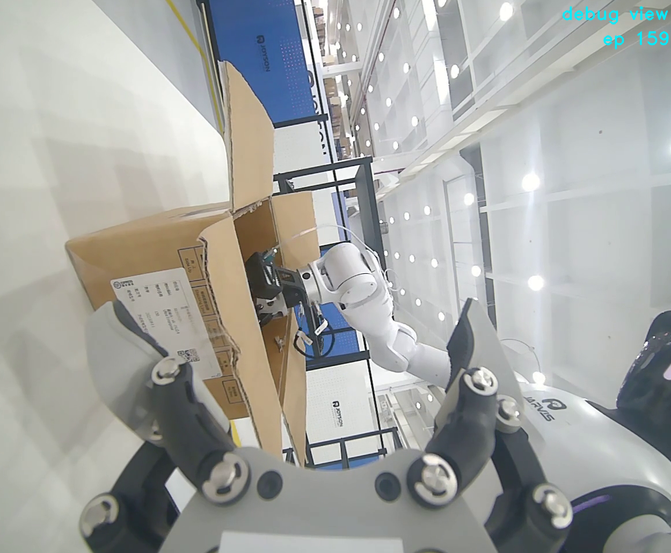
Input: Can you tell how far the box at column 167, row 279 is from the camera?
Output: It's about 0.8 ft away.
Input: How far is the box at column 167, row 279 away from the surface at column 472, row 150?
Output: That's roughly 19.7 ft.
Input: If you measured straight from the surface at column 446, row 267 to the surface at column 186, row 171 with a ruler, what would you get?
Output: Estimated: 20.2 ft.
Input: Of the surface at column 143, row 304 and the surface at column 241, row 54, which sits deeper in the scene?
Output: The surface at column 241, row 54.
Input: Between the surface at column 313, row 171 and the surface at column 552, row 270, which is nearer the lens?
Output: That's the surface at column 313, row 171.
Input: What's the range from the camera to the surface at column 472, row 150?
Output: Estimated at 16.8 ft.
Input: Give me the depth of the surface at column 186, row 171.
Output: That's 1.8 ft.
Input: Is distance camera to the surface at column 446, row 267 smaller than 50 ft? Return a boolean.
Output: true
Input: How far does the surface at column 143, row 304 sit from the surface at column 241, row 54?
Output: That's roughly 12.1 ft.
